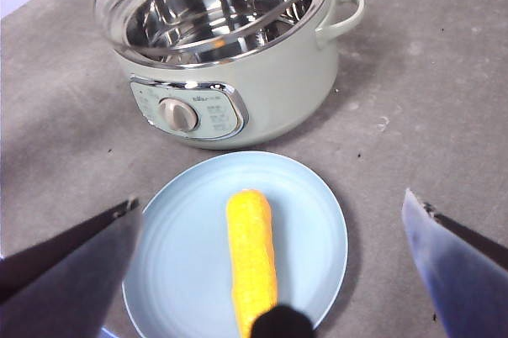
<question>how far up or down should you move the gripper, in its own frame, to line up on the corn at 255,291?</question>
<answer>down 14.9 cm</answer>
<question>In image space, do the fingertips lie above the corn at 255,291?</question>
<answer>yes</answer>
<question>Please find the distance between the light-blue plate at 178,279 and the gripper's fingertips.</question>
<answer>around 25.0 cm</answer>
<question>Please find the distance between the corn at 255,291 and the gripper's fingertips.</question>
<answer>around 19.0 cm</answer>
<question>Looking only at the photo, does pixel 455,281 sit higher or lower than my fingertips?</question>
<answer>lower</answer>
